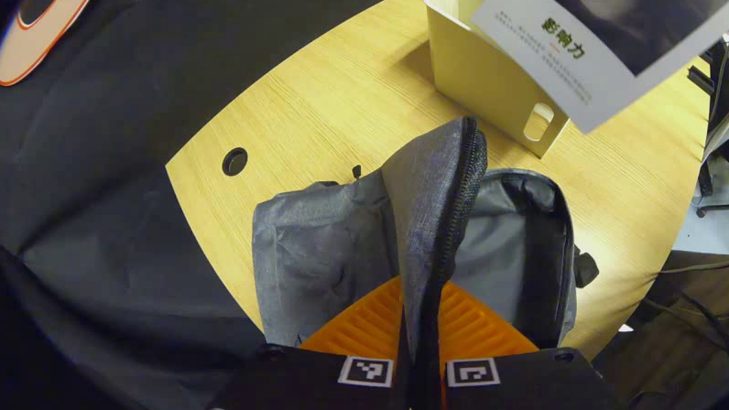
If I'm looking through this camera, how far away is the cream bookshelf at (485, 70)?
About 28.6 centimeters
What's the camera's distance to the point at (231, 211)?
About 44.6 centimeters
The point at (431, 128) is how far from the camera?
About 40.6 centimeters
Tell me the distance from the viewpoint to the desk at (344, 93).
About 45.8 centimeters
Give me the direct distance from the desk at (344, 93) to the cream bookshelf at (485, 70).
About 24.9 centimeters
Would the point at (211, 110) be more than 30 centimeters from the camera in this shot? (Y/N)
Y
